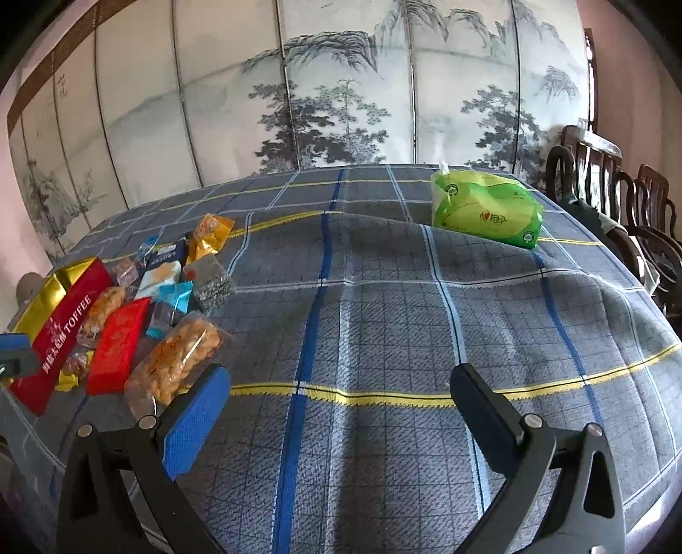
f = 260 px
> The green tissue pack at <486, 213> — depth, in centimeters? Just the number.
24.6
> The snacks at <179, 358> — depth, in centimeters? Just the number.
15.7
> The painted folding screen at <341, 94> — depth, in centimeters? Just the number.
80.6
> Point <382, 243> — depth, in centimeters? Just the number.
25.5
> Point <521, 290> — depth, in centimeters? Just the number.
19.3
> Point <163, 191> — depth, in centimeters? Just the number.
103.8
